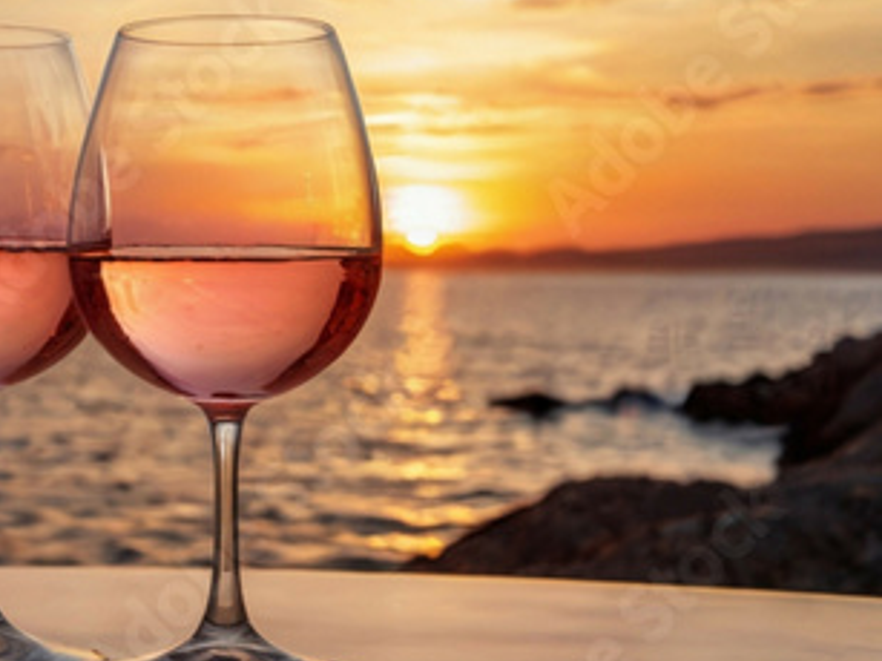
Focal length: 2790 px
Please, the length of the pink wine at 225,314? 9.0 cm
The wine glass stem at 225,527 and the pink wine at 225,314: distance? 6.9 cm
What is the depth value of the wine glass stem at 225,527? 86.5 cm
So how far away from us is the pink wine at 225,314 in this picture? 88.8 cm
